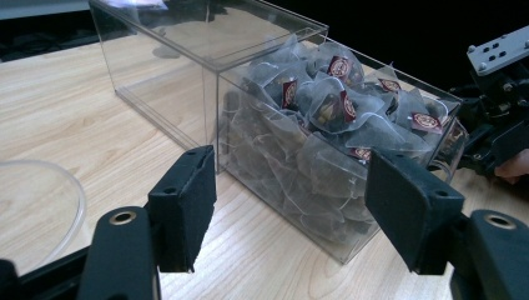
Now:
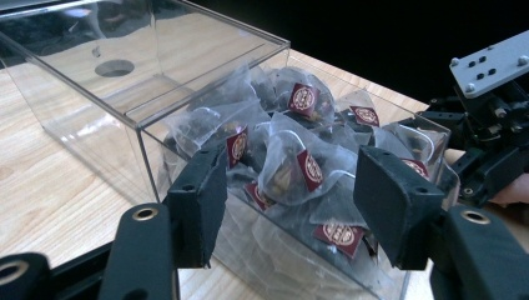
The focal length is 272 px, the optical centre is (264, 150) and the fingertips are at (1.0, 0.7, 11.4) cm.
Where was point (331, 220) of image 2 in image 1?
[361, 146]
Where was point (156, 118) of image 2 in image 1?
[230, 66]
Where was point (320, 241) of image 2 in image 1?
[353, 157]
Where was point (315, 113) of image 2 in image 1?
[348, 80]
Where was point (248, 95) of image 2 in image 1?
[296, 60]
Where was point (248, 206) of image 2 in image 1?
[299, 130]
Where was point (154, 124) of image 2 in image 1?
[228, 70]
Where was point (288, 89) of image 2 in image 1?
[326, 62]
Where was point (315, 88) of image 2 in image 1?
[349, 60]
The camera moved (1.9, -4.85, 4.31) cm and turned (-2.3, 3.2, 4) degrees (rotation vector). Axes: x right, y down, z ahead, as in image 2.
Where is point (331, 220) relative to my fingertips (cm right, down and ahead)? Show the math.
Match in image 1: (361, 146)
Lens distortion: small
With the camera's turn undone = (361, 146) rotated by (2.3, -3.2, -4) degrees = (343, 129)
Parallax in y = 129 - 220 = -91 px
Pixels from centre = 129 - 150 = -21 px
Depth = (focal length * move down - pixels from centre * move ahead) / parallax = (272 * (-4.85) - (-21) * 4.31) / (-91) = (-1319.2 - (-90.51)) / (-91) = -1228.69 / (-91) = 13.5 cm
Right of the camera = (x - centre x) * depth / focal length = (331 - 264) * 13.5 / 272 = 3.3 cm
Down from the camera = (y - centre y) * depth / focal length = (220 - 150) * 13.5 / 272 = 3.5 cm
From the fingertips = (right, down, depth) - fingertips = (3.3, 3.5, 13.5) - (1.0, 0.7, 11.4) = (2.3, 2.8, 2.1) cm
If I closed now, would that point be between the fingertips? no
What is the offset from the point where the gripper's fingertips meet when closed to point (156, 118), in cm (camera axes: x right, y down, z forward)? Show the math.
Match in image 1: (230, 66)
Lens distortion: small
With the camera's turn undone = (230, 66) rotated by (2.3, -3.2, -4) degrees = (208, 56)
Parallax in y = 56 - 118 = -62 px
Pixels from centre = 56 - 150 = -94 px
Depth = (focal length * move down - pixels from centre * move ahead) / parallax = (272 * (-4.85) - (-94) * 4.31) / (-62) = (-1319.2 - (-405.14)) / (-62) = -914.06 / (-62) = 14.7 cm
Right of the camera = (x - centre x) * depth / focal length = (156 - 264) * 14.7 / 272 = -5.8 cm
Down from the camera = (y - centre y) * depth / focal length = (118 - 150) * 14.7 / 272 = -1.7 cm
From the fingertips = (right, down, depth) - fingertips = (-5.8, -1.7, 14.7) - (1.0, 0.7, 11.4) = (-6.8, -2.4, 3.3) cm
If I closed now, would that point be between the fingertips? no
